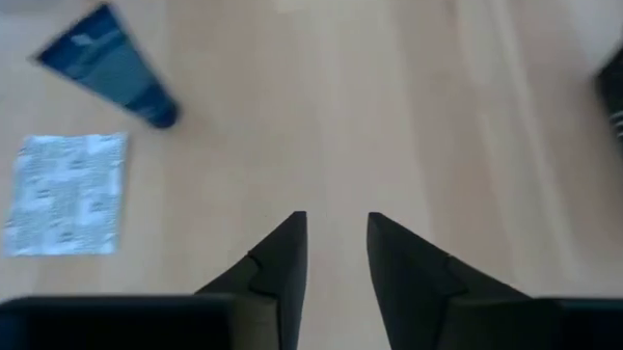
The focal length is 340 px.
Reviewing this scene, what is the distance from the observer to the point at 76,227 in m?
0.243

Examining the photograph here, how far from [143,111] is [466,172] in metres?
0.231

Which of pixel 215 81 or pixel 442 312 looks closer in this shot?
pixel 442 312

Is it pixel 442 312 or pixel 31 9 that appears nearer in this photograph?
pixel 442 312

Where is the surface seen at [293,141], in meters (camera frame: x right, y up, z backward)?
(-0.014, 0.025, -0.254)

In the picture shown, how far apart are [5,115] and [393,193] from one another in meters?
0.311

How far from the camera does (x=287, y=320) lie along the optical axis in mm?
67

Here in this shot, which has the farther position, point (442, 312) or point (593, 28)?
point (593, 28)

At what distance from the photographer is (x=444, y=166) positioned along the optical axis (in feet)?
0.806

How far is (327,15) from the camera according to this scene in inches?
10.93

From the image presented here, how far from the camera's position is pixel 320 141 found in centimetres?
25.3

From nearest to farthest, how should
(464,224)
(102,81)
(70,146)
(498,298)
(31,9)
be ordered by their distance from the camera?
(498,298) → (102,81) → (464,224) → (70,146) → (31,9)

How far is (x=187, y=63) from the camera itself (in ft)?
0.892

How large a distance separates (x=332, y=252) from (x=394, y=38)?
0.576 ft

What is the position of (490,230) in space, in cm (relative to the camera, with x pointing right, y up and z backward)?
(12.4, -3.8, -23.4)

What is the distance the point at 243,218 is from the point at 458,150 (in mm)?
165

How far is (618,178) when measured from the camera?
0.239m

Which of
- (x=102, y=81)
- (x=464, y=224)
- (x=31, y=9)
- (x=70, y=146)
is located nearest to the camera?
(x=102, y=81)

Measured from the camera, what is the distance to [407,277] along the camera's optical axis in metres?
0.075

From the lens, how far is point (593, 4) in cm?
27.1

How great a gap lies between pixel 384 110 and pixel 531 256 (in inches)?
5.61

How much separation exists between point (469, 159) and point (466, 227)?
5.0 centimetres

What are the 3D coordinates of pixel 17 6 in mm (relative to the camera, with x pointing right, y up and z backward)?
(-259, 148, -290)
